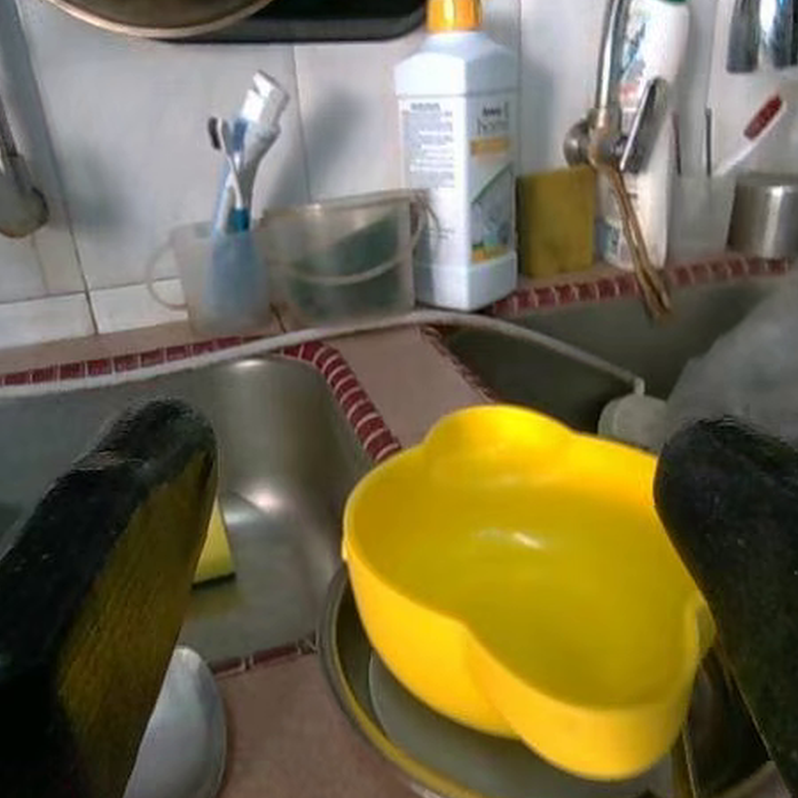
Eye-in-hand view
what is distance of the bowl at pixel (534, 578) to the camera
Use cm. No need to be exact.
24 cm
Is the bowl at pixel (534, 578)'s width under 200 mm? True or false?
True
